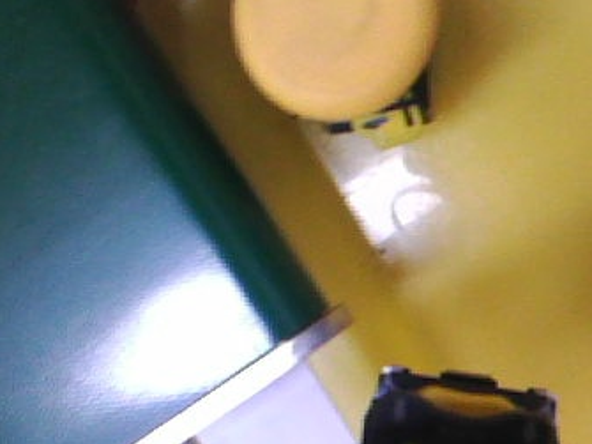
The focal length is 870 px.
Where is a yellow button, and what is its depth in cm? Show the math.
Position in the image: (334, 13)
Edges: (232, 12), (437, 12)
Span in the image = 437 - 232 = 205 px
True span ≈ 3.8 cm
Depth = focal length · true span / span in the image = 870 · 3.8 / 205 = 16.1 cm
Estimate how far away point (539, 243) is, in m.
0.240
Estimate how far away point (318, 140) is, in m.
0.238
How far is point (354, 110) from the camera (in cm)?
16.6
